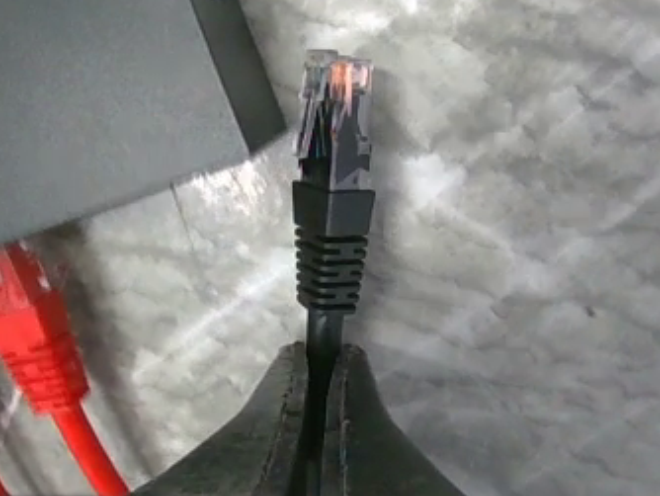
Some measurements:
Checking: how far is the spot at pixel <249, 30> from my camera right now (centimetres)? I'd say 13.4 centimetres.
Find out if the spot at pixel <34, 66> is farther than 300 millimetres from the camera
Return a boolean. False
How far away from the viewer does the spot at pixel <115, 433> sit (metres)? Approximately 0.166 metres.
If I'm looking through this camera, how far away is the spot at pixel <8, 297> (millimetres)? Close to 141 millimetres.
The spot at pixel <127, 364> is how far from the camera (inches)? The depth is 6.3 inches.
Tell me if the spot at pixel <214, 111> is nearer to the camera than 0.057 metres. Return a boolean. False
